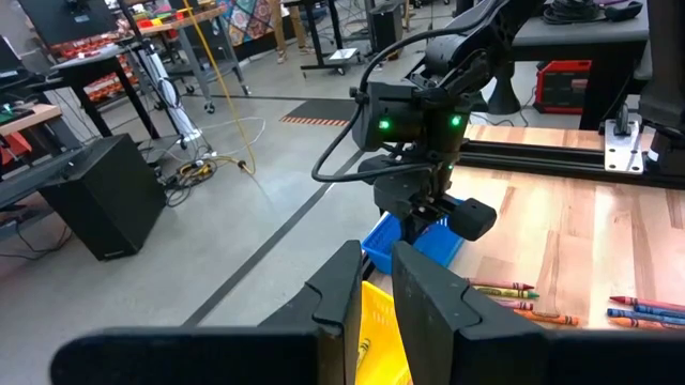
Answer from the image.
Prompt: Tell me how far into the scene the spot at pixel x=245, y=46 sits, measured from the camera. (in feet)
Response: Roughly 18.2 feet

Prompt: Please report how much more distance separates the camera from the spot at pixel x=530, y=75 than from the spot at pixel x=626, y=258. (in feet)
Response: Roughly 8.4 feet

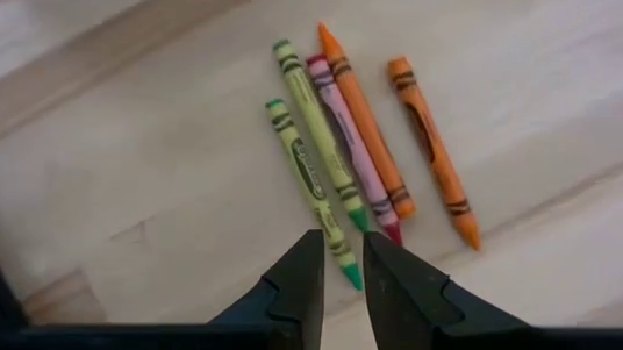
Prompt: Tell me how far into the scene the spot at pixel x=419, y=323 sits, measured from the camera. (in feet)
Response: Roughly 0.2 feet

